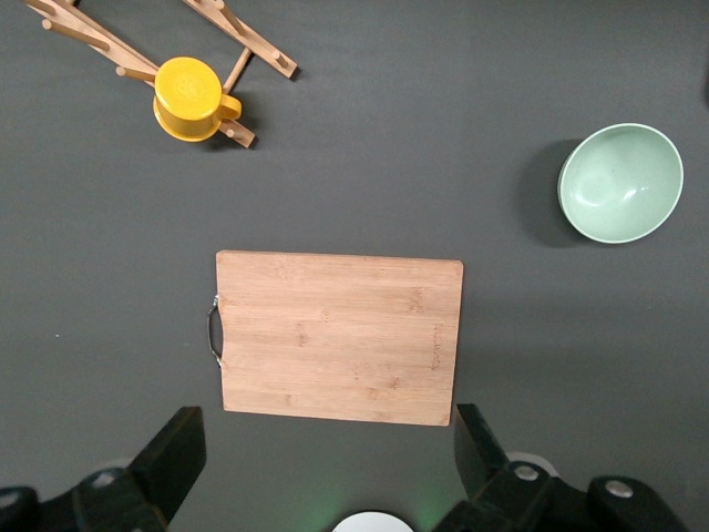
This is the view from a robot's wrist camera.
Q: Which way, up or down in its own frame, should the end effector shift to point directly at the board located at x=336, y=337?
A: Down
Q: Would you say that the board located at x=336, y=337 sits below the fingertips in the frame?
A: No
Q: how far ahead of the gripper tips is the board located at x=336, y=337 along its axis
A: About 16.7 inches
